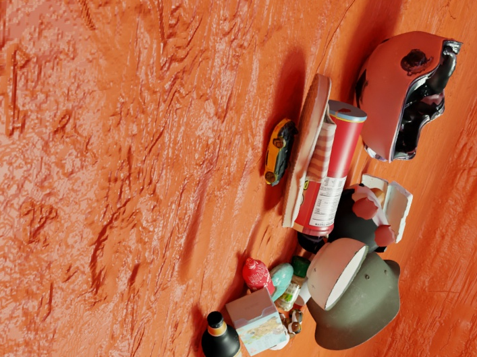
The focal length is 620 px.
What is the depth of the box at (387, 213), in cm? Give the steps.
Endpoints: (409, 192), (395, 242)
True span ≈ 12.9 cm
Apparent span = sqrt((409 - 395)^2 + (242 - 192)^2) = 52 px
Distance from the camera = focal length * true span / apparent span = 620 * 12.9 / 52 = 153.8 cm
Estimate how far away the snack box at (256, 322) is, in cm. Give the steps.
Endpoints: (245, 295), (269, 348)
True span ≈ 10.1 cm
Apparent span = sqrt((269 - 245)^2 + (348 - 295)^2) = 58 px
Distance from the camera = focal length * true span / apparent span = 620 * 10.1 / 58 = 108.0 cm
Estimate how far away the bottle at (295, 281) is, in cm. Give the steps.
Endpoints: (303, 257), (283, 311)
True span ≈ 11.6 cm
Apparent span = sqrt((303 - 283)^2 + (311 - 257)^2) = 58 px
Distance from the camera = focal length * true span / apparent span = 620 * 11.6 / 58 = 124.0 cm
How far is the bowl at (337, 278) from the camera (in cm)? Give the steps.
Endpoints: (359, 241), (318, 305)
True span ≈ 15.1 cm
Apparent span = sqrt((359 - 318)^2 + (305 - 241)^2) = 76 px
Distance from the camera = focal length * true span / apparent span = 620 * 15.1 / 76 = 123.2 cm
